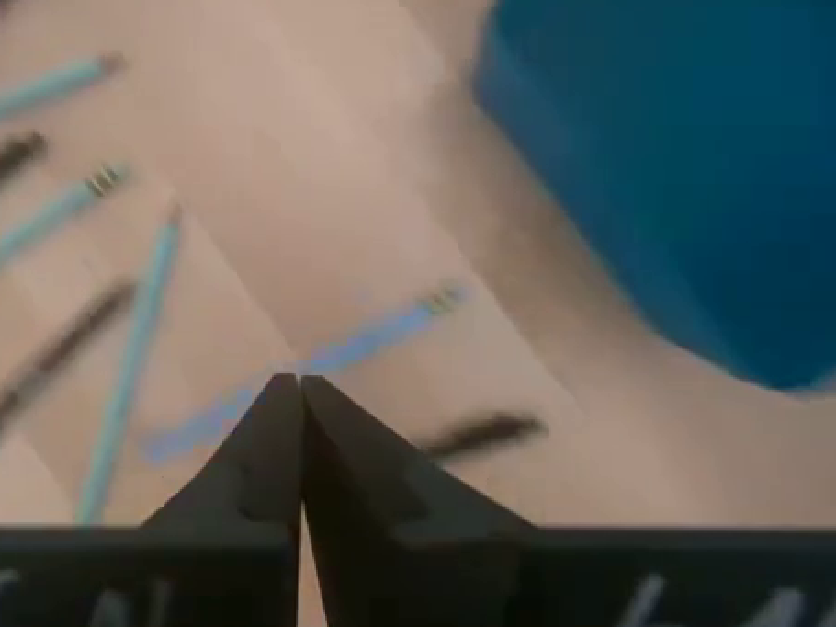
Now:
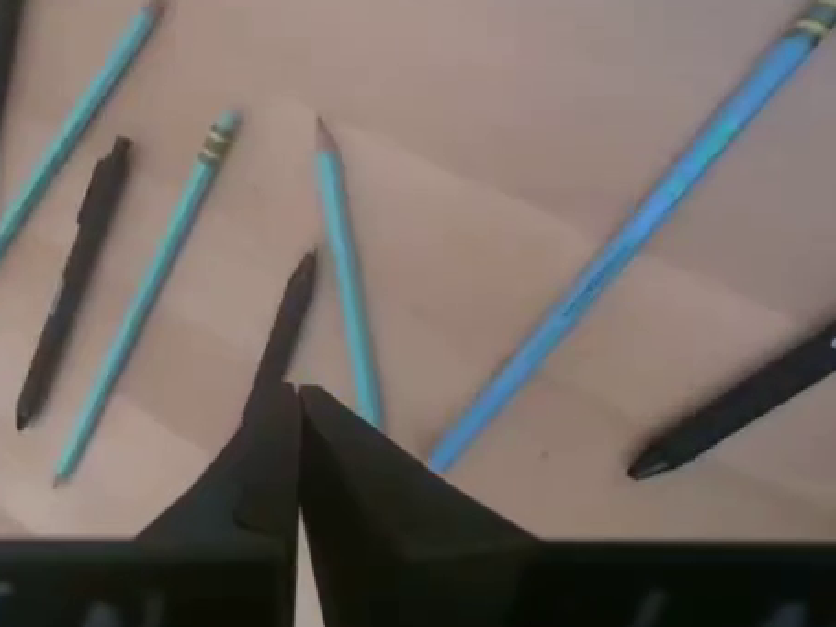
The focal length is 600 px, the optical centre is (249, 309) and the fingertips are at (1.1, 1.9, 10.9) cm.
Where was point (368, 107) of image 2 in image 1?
[210, 211]
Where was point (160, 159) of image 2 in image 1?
[58, 162]
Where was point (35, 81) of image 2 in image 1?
out of view
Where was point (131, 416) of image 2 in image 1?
out of view
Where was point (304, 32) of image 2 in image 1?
[195, 142]
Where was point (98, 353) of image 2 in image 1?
out of view
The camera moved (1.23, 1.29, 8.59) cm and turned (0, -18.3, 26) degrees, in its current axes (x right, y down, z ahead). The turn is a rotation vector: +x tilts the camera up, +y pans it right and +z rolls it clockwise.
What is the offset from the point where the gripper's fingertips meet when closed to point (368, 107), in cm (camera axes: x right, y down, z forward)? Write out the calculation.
Match in image 1: (210, 211)
Lens distortion: small
Corrected for the turn = (210, 211) rotated by (0, 18.3, -26) degrees = (358, 193)
Disparity in y = 193 − 107 = 86 px
Pixels from centre = 193 − 309 = -116 px
Depth = (focal length × move down − pixels from centre × move ahead) / disparity = (600 × 1.29 − (-116) × 8.59) / 86 = (774 − (-996.44)) / 86 = 1770.44 / 86 = 20.6 cm
Right of the camera = (x − centre x) × depth / focal length = (368 − 249) × 20.6 / 600 = 4.1 cm
Down from the camera = (y − centre y) × depth / focal length = (107 − 309) × 20.6 / 600 = -6.9 cm
From the fingertips = (right, down, depth) − fingertips = (4.1, -6.9, 20.6) − (1.1, 1.9, 10.9) = (3.0, -8.8, 9.7) cm
Between the fingers? no
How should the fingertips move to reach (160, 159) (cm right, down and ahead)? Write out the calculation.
Match in image 1: (58, 162)
Lens distortion: small
Corrected for the turn = (58, 162) rotated by (0, 18.3, -26) degrees = (208, 222)
Disparity in y = 222 − 159 = 63 px
Pixels from centre = 222 − 309 = -87 px
Depth = (focal length × move down − pixels from centre × move ahead) / disparity = (600 × 1.29 − (-87) × 8.59) / 63 = (774 − (-747.33)) / 63 = 1521.33 / 63 = 24.1 cm
Right of the camera = (x − centre x) × depth / focal length = (160 − 249) × 24.1 / 600 = -3.6 cm
Down from the camera = (y − centre y) × depth / focal length = (159 − 309) × 24.1 / 600 = -6.0 cm
From the fingertips = (right, down, depth) − fingertips = (-3.6, -6.0, 24.1) − (1.1, 1.9, 10.9) = (-4.7, -7.9, 13.2) cm
Between the fingers? no
